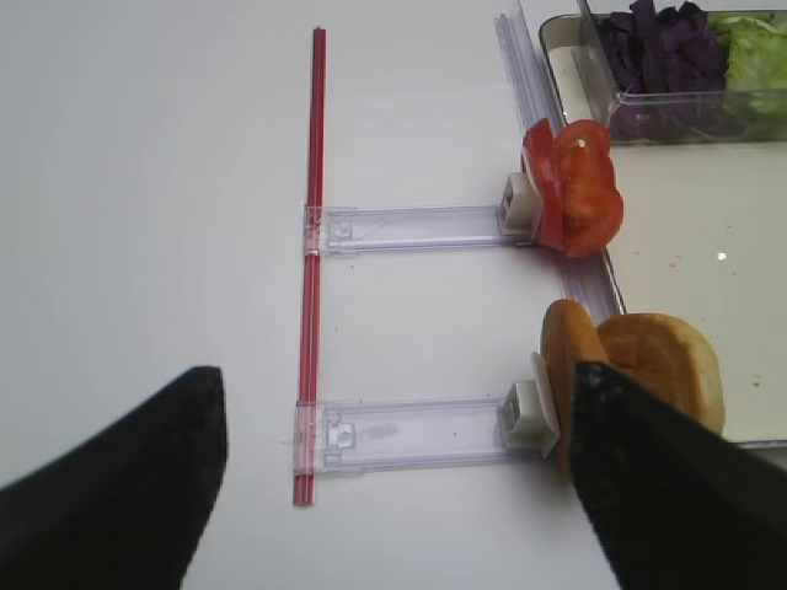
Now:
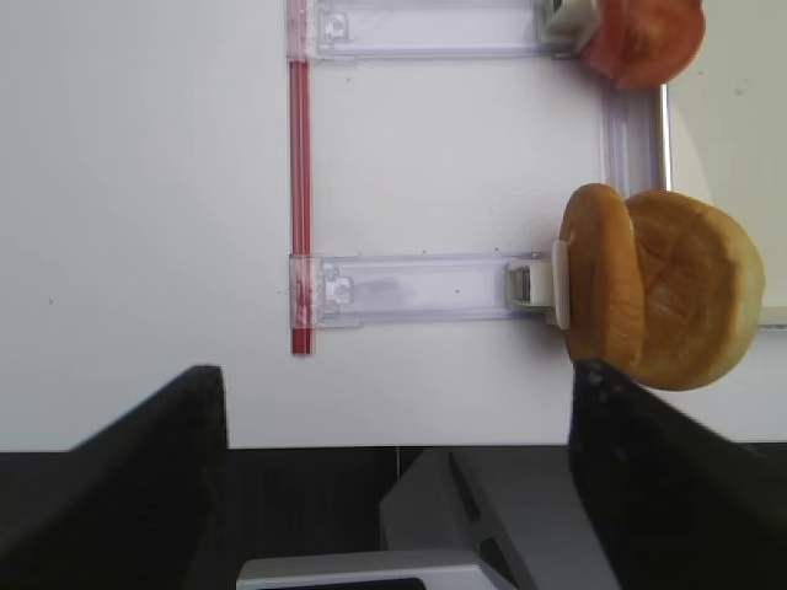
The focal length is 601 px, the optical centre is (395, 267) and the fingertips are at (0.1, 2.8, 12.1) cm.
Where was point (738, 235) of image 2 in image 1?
[684, 325]
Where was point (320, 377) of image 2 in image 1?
[320, 529]
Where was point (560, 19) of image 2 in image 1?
[514, 212]
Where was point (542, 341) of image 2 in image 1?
[544, 483]
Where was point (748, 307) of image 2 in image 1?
[708, 380]
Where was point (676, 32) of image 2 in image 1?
[604, 208]
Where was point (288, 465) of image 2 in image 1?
out of view
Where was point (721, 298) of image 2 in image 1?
[685, 379]
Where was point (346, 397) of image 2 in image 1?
[346, 550]
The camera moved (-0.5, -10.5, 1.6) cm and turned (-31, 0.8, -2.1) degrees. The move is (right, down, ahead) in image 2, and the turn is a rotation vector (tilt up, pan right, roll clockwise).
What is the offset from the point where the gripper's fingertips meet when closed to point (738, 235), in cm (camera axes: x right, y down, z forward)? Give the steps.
In image 1: (684, 325)
Lens distortion: small
Corrected for the turn = (684, 325) rotated by (31, -0.8, 2.1) degrees = (705, -6)
Shift in y = -6 - 235 = -241 px
Pixels from centre = -6 - 267 = -273 px
Depth = (focal length * move down - pixels from centre * move ahead) / shift = (601 * (-10.5) - (-273) * 1.6) / (-241) = (-6310.5 - (-436.8)) / (-241) = -5873.7 / (-241) = 24.4 cm
Right of the camera = (x - centre x) * depth / focal length = (738 - 395) * 24.4 / 601 = 13.9 cm
Down from the camera = (y - centre y) * depth / focal length = (235 - 267) * 24.4 / 601 = -1.3 cm
Offset = (right, down, depth) - fingertips = (13.9, -1.3, 24.4) - (0.1, 2.8, 12.1) = (13.8, -4.1, 12.3) cm
Would the fingertips close on that exact spot? no
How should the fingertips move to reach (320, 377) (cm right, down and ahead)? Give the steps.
In image 1: (320, 529)
Lens distortion: small
Corrected for the turn = (320, 529) rotated by (31, -0.8, 2.1) degrees = (314, 186)
Shift in y = 186 - 377 = -191 px
Pixels from centre = 186 - 267 = -81 px
Depth = (focal length * move down - pixels from centre * move ahead) / shift = (601 * (-10.5) - (-81) * 1.6) / (-191) = (-6310.5 - (-129.6)) / (-191) = -6180.9 / (-191) = 32.4 cm
Right of the camera = (x - centre x) * depth / focal length = (320 - 395) * 32.4 / 601 = -4.0 cm
Down from the camera = (y - centre y) * depth / focal length = (377 - 267) * 32.4 / 601 = 5.9 cm
Offset = (right, down, depth) - fingertips = (-4.0, 5.9, 32.4) - (0.1, 2.8, 12.1) = (-4.1, 3.1, 20.3) cm
Would the fingertips close on that exact spot? no
